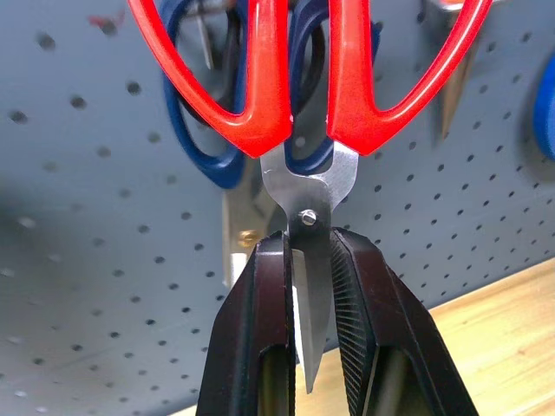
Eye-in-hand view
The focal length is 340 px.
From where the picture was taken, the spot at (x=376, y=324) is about 6 cm away.
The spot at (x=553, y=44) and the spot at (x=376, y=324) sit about 25 cm from each other.
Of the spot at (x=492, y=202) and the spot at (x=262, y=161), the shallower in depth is the spot at (x=262, y=161).
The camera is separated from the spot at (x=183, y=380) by 30 cm.
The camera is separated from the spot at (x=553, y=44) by 21 cm.
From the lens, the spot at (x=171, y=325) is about 26 cm away.
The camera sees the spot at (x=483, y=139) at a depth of 24 cm.
